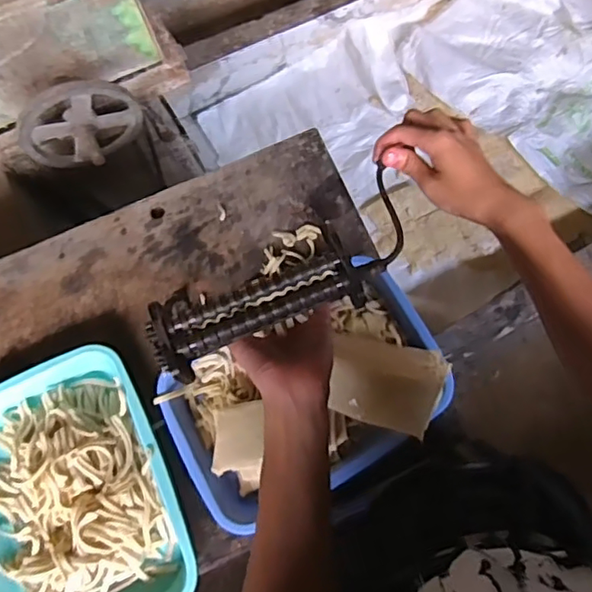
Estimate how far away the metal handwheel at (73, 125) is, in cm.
94.0
